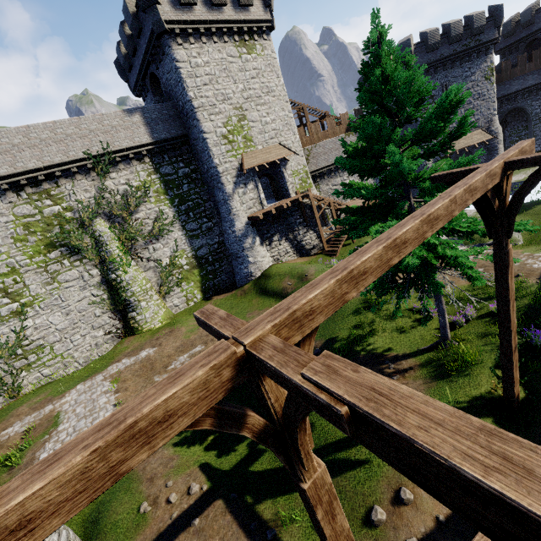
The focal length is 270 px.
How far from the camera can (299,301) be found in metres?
2.60

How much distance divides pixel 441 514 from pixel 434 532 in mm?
401

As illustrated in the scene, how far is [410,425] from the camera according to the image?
46.5 inches

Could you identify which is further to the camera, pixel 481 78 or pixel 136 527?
pixel 481 78

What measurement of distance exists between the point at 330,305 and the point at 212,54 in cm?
2558

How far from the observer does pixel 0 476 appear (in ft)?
39.0

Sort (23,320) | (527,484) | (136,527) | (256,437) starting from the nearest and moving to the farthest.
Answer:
1. (527,484)
2. (256,437)
3. (136,527)
4. (23,320)

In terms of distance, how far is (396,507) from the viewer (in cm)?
618

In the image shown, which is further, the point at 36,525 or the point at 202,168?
the point at 202,168

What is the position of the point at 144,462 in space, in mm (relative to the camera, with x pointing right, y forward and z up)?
(-4807, 10359, -7365)

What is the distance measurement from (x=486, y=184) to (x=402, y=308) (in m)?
10.0

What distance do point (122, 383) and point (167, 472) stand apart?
27.8ft

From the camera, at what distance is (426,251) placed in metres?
7.79

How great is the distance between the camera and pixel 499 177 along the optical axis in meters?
5.07

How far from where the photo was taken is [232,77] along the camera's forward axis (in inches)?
869

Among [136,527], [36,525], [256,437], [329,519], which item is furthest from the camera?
[136,527]

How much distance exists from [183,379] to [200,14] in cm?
2683

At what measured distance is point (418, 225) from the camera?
3617mm

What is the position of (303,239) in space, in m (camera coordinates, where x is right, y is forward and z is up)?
(3.27, 27.17, 3.10)

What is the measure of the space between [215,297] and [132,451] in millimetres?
23413

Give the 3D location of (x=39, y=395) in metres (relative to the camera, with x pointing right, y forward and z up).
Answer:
(-14.80, 17.31, -7.98)

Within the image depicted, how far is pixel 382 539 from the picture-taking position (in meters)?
5.85

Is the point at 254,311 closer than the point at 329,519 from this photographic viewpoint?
No
